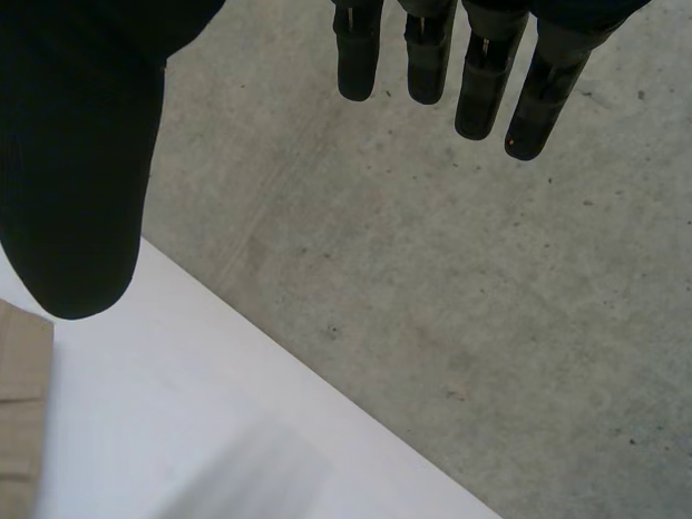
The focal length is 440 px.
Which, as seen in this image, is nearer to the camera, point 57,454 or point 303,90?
point 57,454

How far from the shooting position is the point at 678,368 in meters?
0.59

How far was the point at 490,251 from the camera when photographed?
2.102ft

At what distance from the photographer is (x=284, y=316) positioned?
0.72m

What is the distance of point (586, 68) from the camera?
0.59 m

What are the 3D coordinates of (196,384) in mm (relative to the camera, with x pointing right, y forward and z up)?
(-187, 546, -157)

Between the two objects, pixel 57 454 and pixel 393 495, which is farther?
pixel 393 495

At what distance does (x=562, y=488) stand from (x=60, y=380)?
0.67 meters

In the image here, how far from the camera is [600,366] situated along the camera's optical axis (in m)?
0.62

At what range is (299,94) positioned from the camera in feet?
2.26

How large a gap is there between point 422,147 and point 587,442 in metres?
0.49

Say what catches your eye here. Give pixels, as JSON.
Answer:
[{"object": "shorts", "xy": [10, 415]}]

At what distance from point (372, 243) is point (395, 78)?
24.9cm

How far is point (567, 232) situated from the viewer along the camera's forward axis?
2.016ft

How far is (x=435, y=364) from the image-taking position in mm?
673

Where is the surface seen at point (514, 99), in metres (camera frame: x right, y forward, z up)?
(0.237, 0.616, 0.225)

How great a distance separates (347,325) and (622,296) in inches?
15.52
